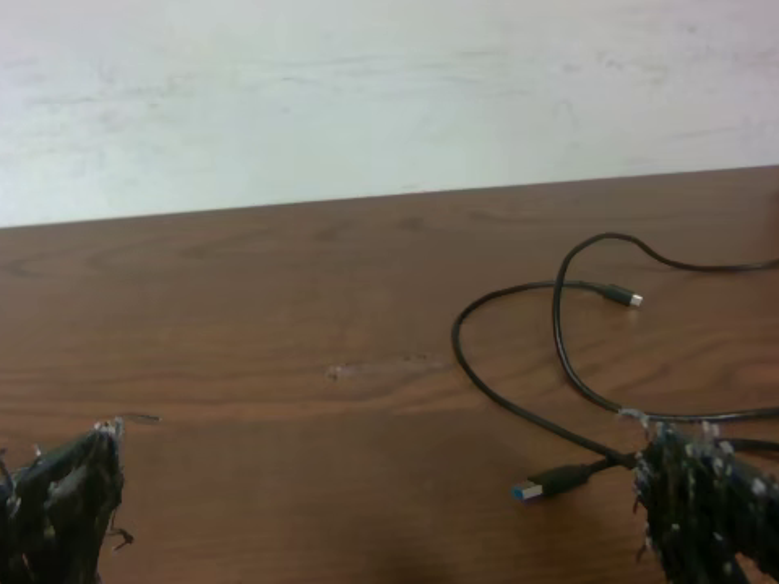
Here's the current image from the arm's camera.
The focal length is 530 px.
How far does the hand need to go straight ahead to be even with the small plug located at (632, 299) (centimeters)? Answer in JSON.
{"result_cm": 30.4}
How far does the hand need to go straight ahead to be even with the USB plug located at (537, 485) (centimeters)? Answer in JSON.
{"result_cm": 14.4}
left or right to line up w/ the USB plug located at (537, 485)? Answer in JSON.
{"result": "right"}
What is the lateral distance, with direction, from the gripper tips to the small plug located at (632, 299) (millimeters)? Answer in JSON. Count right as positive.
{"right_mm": 207}
